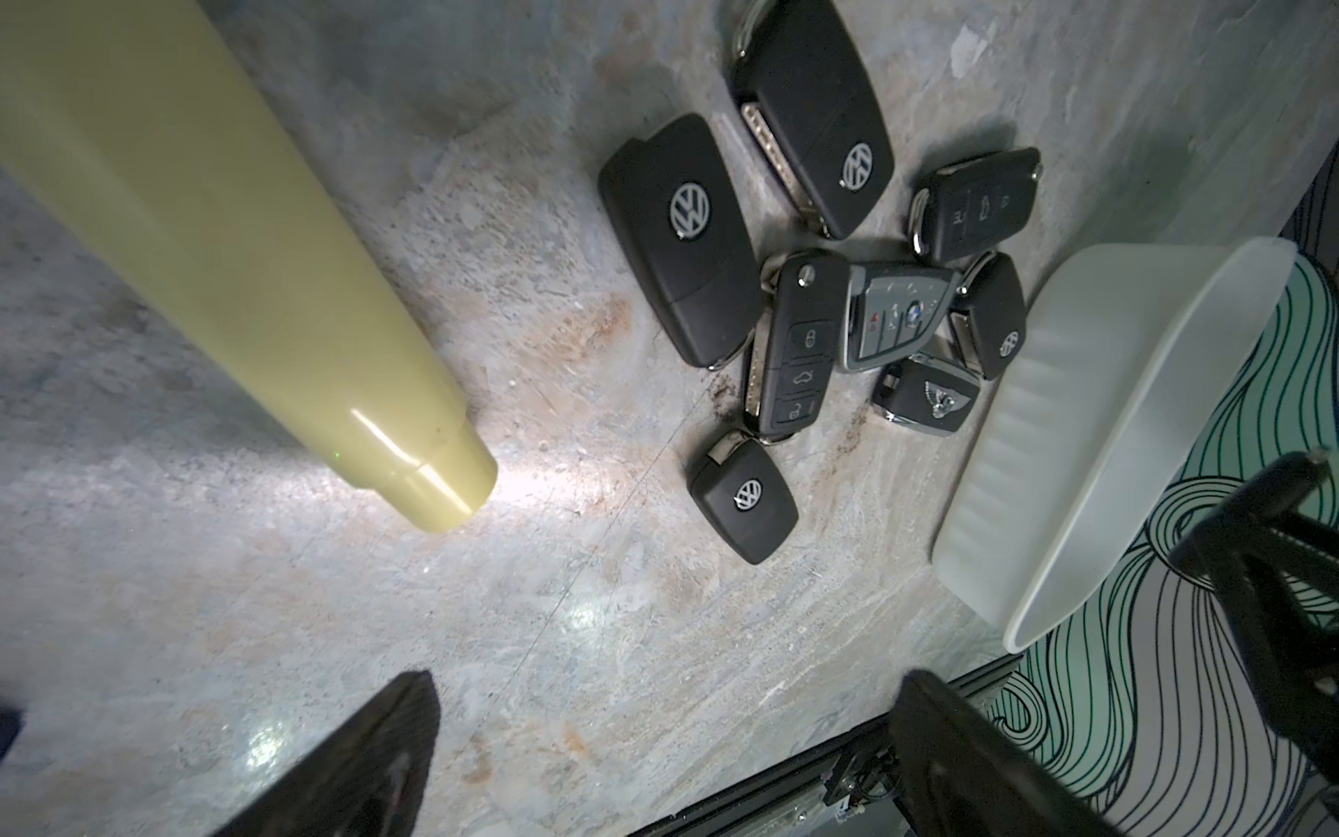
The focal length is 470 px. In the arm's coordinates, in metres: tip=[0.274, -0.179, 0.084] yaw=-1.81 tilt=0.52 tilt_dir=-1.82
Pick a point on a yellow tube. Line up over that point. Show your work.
Yellow tube: at (146, 144)
Going straight down, the gripper lands at: (545, 492)
Error right in the picture ≈ -0.055 m
Error up in the picture ≈ 0.092 m
Picture right, in the arm's axes = (cos(yaw), sin(yaw)) = (cos(-1.81), sin(-1.81)) = (-0.237, -0.972)
Picture up, in the arm's axes = (-sin(yaw), cos(yaw)) = (0.972, -0.237)
Move = error right * picture right + error up * picture up = -0.055 * (-0.237, -0.972) + 0.092 * (0.972, -0.237) = (0.102, 0.032) m
Goal = tip + move = (0.274, -0.179) + (0.102, 0.032) = (0.376, -0.147) m
Length of the move = sqrt(0.102^2 + 0.032^2) = 0.107 m
Already lined up (within 0.02 m)? 0.107 >= 0.02, so no
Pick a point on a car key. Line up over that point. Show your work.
Car key: at (667, 193)
Going straight down, the gripper lands at: (545, 492)
Error right in the picture ≈ 0.035 m
Error up in the picture ≈ 0.083 m
Picture right, in the arm's axes = (cos(yaw), sin(yaw)) = (cos(-1.81), sin(-1.81)) = (-0.237, -0.972)
Picture up, in the arm's axes = (-sin(yaw), cos(yaw)) = (0.972, -0.237)
Move = error right * picture right + error up * picture up = 0.035 * (-0.237, -0.972) + 0.083 * (0.972, -0.237) = (0.072, -0.054) m
Goal = tip + move = (0.274, -0.179) + (0.072, -0.054) = (0.346, -0.233) m
Length of the move = sqrt(0.072^2 + (-0.054)^2) = 0.090 m
Already lined up (within 0.02 m)? 0.090 >= 0.02, so no
